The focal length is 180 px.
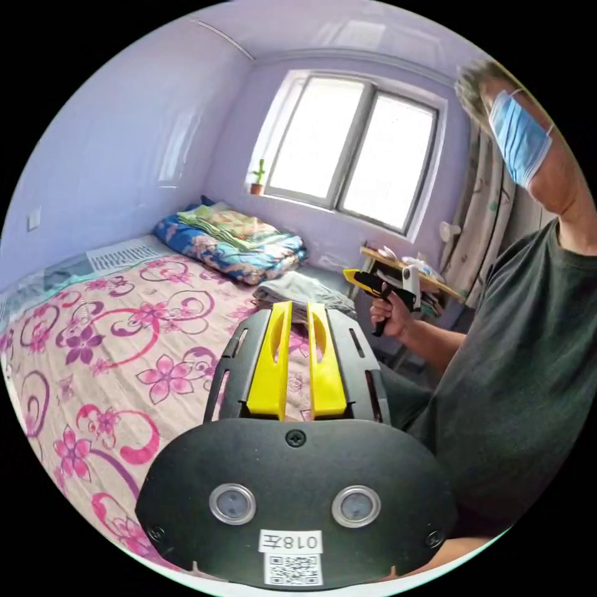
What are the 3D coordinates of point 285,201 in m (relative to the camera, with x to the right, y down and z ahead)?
(-0.146, -0.965, 1.485)

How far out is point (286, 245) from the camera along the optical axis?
4.256 ft

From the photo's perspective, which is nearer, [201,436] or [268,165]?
[201,436]

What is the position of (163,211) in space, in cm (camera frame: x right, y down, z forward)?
(-141.8, -95.2, 131.5)

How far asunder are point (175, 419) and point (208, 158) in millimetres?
2399

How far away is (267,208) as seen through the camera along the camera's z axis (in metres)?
1.56

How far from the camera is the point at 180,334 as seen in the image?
511 mm

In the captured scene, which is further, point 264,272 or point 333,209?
point 333,209

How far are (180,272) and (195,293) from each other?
273 mm

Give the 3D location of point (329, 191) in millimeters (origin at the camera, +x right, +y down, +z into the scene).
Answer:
(278, -1060, 1442)

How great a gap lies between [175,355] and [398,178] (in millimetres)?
2059

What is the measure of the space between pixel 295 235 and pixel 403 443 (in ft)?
5.51

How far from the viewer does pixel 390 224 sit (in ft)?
4.79

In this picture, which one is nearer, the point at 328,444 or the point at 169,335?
the point at 328,444

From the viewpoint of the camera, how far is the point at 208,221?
1.22 m

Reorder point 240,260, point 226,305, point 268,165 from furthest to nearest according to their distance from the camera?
1. point 268,165
2. point 240,260
3. point 226,305

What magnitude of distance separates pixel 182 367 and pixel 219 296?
0.45 metres

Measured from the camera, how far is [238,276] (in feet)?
3.17

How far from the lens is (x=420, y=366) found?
154.3 centimetres

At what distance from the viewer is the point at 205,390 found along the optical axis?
1.301 ft

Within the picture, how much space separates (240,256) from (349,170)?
1331mm

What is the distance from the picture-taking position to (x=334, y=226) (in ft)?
4.79

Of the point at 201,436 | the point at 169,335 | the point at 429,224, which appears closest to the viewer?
the point at 201,436
